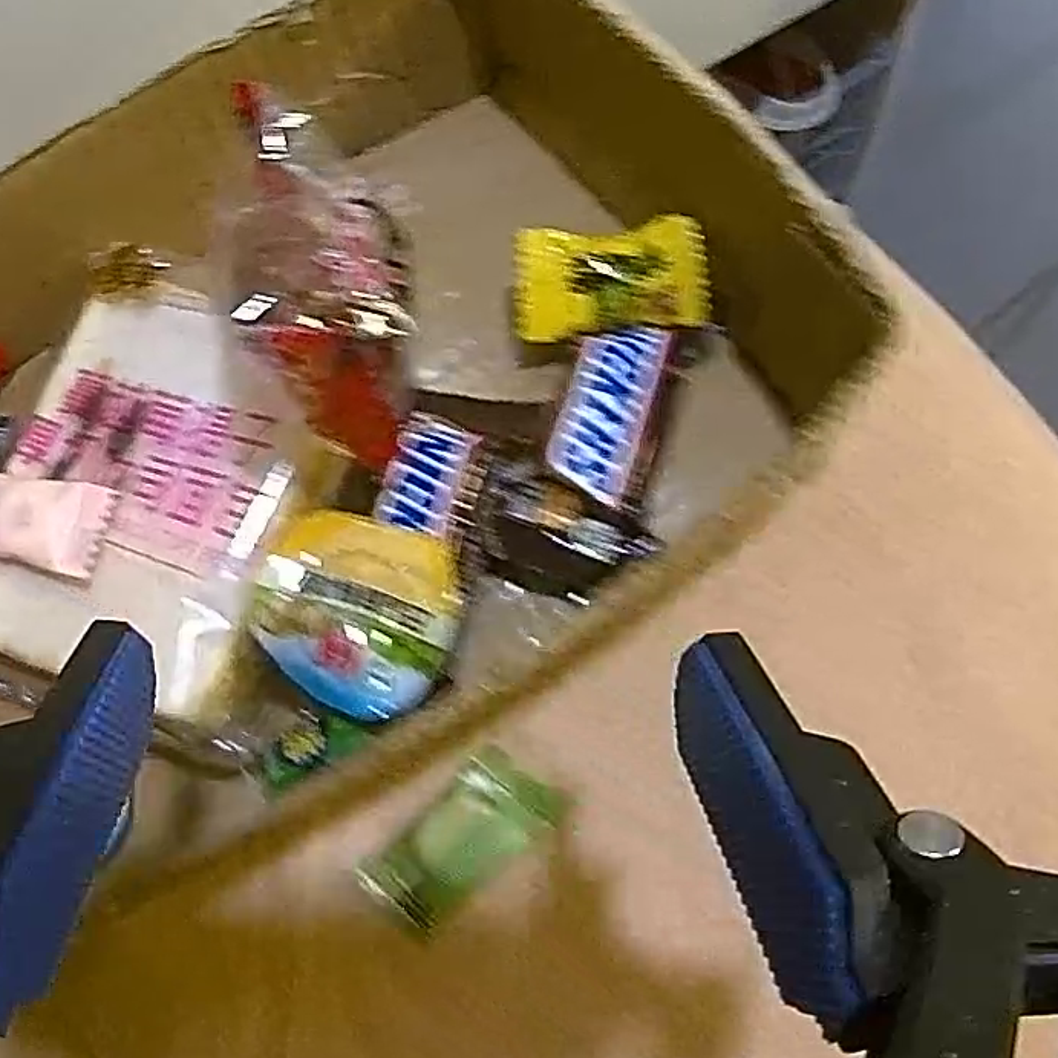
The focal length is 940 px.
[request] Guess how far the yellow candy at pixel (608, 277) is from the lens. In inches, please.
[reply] Looks like 9.1 in.
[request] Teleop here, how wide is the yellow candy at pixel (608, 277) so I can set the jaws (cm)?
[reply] It's about 2.4 cm across.
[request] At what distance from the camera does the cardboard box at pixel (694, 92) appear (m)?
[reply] The cardboard box at pixel (694, 92) sits about 0.206 m away.
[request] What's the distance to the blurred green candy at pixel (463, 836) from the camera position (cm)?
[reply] 19.9 cm or so.
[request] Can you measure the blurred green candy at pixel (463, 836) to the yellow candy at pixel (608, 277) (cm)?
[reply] Looks like 13.9 cm.
